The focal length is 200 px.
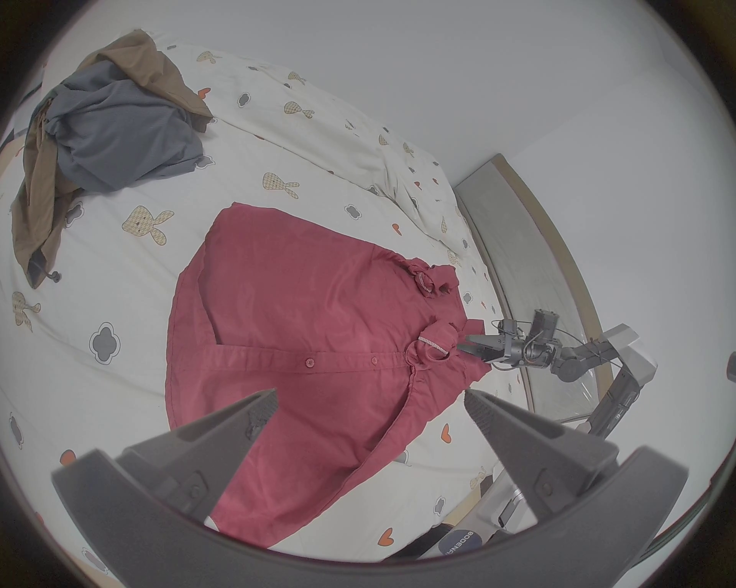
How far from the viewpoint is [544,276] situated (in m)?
0.729

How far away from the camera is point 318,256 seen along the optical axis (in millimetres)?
329

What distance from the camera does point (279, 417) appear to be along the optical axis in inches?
7.71

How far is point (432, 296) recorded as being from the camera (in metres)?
0.490

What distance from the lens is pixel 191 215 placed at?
0.225m

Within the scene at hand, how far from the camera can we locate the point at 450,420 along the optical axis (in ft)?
1.230

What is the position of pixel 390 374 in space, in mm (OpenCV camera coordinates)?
(39, 134, 321)

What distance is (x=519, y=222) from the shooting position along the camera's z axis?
85.5 cm

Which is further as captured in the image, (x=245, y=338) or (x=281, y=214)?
(x=281, y=214)

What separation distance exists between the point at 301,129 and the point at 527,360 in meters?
0.752

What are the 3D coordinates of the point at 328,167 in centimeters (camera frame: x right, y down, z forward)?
(-10.5, -34.0, 46.8)

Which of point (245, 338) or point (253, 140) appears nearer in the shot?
point (245, 338)

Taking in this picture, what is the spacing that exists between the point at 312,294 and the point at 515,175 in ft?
4.508

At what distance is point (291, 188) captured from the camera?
0.370m

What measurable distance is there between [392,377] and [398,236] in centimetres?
37.3

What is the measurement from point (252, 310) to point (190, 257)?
11.7 cm

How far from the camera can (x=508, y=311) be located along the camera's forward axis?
0.860 m

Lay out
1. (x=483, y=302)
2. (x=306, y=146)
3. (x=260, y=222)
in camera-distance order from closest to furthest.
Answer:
(x=260, y=222) → (x=306, y=146) → (x=483, y=302)

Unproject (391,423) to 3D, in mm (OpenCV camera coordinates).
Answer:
(37, 202, 280)

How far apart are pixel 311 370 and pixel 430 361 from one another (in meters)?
0.224

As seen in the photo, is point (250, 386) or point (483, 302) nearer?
point (250, 386)

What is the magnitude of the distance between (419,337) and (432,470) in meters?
0.270

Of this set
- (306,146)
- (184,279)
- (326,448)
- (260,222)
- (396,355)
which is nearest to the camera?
(184,279)
